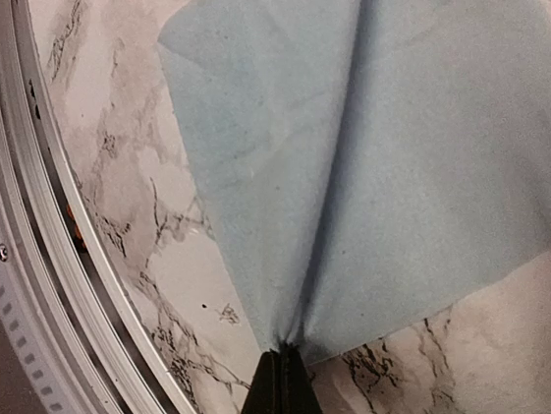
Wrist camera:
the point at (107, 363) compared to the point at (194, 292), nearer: the point at (194, 292)
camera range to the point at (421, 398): 0.085 metres
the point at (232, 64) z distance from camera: 0.097 metres
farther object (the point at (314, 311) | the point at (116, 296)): the point at (116, 296)
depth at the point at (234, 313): 0.102 metres
